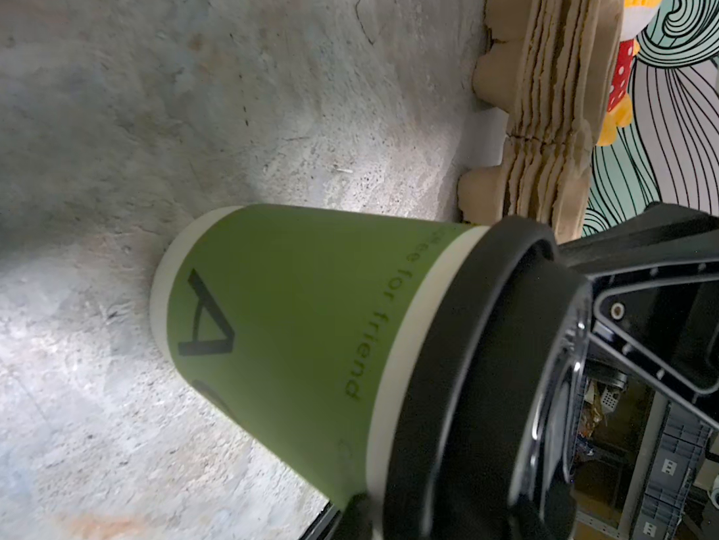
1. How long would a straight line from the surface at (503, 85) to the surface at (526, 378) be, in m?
About 0.241 m.
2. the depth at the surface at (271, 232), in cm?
Approximately 13.2 cm.
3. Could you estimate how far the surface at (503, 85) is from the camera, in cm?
Its depth is about 27.2 cm.
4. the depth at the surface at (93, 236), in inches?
Looks like 5.4 in.
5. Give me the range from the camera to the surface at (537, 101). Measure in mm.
251 mm.
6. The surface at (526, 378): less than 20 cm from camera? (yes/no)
yes
